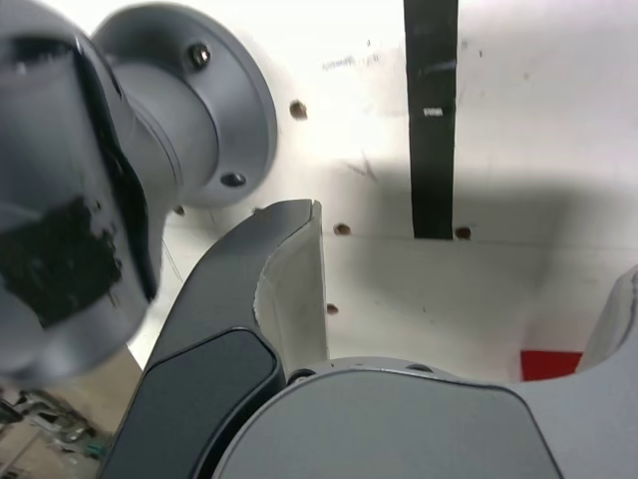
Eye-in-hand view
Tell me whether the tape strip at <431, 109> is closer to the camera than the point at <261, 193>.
yes
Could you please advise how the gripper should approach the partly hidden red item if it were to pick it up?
Slowly, after getting a clearer view
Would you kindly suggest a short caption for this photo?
Robot gripper above a marked white surface
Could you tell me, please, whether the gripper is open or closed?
The gripper is open, with its fingers spread well apart.
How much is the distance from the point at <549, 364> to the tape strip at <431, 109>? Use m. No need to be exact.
0.17
